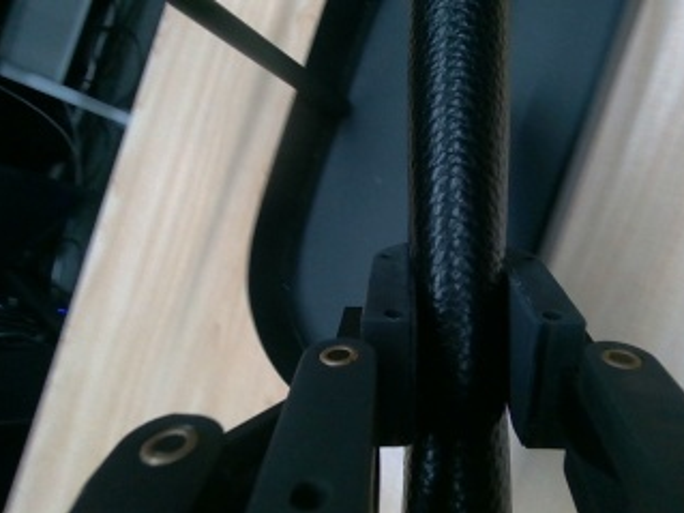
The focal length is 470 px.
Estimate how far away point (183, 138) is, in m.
0.35
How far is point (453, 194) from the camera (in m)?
0.09
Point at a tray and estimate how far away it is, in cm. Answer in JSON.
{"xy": [307, 202], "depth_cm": 27.1}
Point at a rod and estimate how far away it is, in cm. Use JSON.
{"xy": [457, 162], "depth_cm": 9.1}
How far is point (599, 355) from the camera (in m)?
0.07
